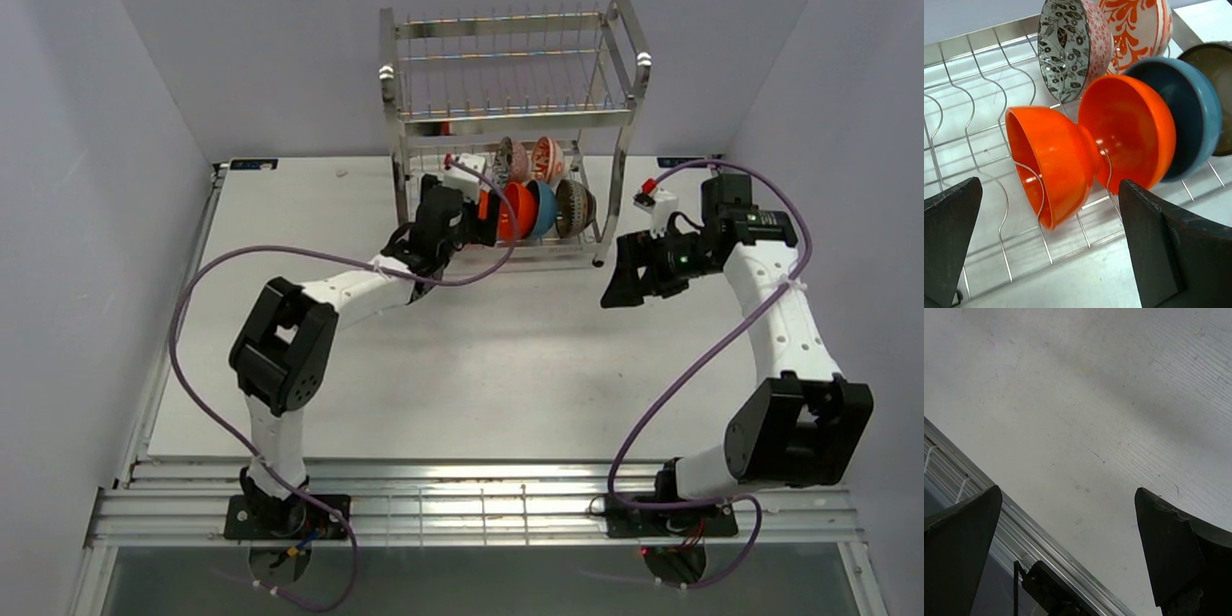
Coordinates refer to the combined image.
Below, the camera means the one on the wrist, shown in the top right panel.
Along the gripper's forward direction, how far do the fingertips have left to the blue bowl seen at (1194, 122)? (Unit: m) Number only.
0.063
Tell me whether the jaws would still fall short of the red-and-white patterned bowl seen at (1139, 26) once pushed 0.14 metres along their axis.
Yes.
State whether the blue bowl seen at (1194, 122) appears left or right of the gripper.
right
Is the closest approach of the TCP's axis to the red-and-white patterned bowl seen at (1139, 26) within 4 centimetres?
No.
